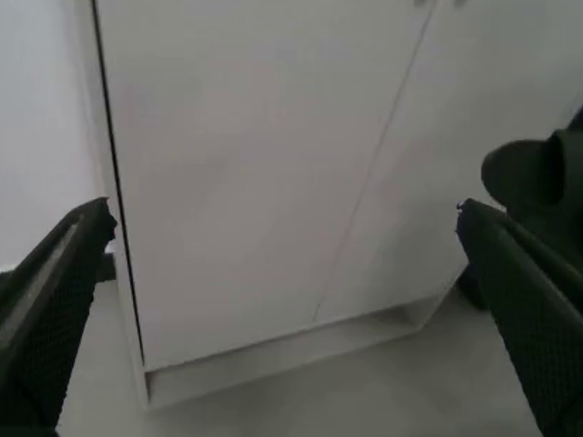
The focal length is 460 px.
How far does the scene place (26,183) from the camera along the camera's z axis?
642 millimetres

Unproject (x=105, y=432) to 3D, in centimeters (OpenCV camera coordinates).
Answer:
(-29.8, 34.1, 68.8)

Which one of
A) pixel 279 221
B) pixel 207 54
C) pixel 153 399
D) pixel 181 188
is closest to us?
pixel 207 54

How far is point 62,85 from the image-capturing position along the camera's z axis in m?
0.573

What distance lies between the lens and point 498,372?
37.10 inches

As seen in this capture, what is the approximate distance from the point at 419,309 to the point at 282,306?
408 mm

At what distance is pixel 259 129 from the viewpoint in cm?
40.5

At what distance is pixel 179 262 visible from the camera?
18.88 inches

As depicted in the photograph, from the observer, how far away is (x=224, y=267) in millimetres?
528

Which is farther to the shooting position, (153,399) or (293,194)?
(153,399)

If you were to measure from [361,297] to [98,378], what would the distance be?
463 mm

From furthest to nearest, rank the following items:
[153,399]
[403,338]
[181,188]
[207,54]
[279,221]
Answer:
[403,338]
[153,399]
[279,221]
[181,188]
[207,54]

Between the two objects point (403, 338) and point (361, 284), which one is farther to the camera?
point (403, 338)

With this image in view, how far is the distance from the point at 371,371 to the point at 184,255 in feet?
1.784

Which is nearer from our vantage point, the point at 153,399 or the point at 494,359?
the point at 153,399

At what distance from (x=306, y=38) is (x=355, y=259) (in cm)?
36.8

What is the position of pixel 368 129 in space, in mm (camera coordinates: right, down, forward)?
(76, -90, 475)

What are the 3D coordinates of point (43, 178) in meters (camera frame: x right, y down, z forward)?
(-0.376, -0.060, 0.653)

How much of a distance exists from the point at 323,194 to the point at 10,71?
0.412 meters

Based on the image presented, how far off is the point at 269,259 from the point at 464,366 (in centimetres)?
58.1

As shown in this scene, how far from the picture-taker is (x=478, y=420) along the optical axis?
86.4 cm

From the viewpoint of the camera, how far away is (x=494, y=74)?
1.679ft

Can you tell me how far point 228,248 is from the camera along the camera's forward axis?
1.660 feet
